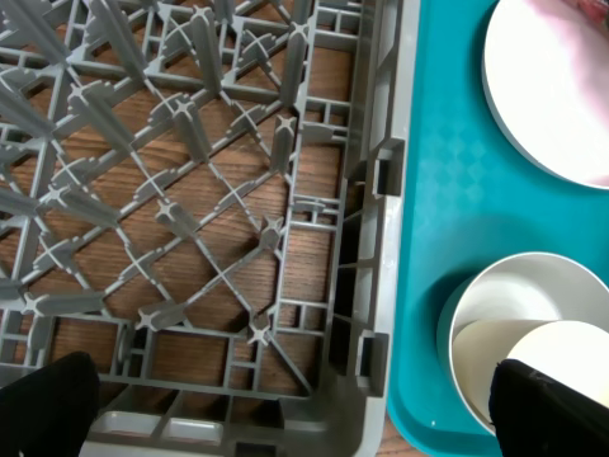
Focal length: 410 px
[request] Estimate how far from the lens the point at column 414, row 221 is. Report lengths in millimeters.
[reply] 304 millimeters
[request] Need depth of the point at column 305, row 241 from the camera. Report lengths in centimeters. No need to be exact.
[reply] 29 centimeters
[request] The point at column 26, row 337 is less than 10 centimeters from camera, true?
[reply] No
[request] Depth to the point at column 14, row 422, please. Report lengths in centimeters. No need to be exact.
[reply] 7 centimeters
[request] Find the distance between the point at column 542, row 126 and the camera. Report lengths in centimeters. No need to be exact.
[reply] 32 centimeters
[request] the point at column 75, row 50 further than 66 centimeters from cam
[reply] No
